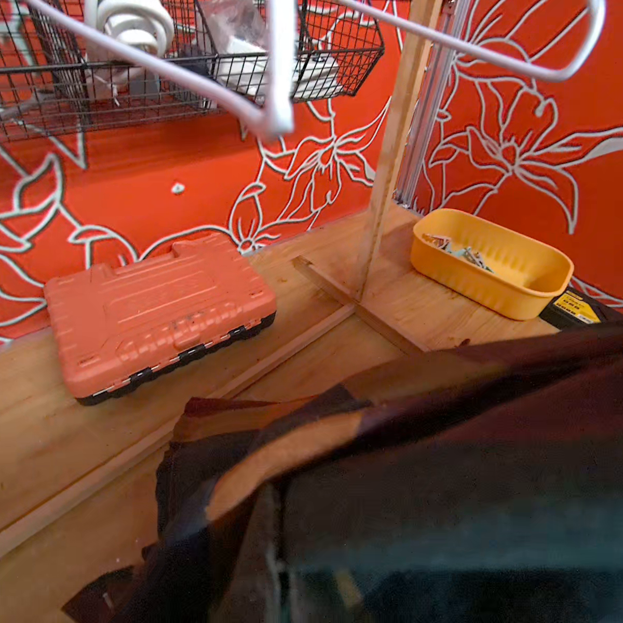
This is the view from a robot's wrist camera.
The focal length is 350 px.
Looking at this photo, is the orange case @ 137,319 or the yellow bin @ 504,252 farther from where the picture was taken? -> the yellow bin
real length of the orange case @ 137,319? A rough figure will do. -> 0.26 meters
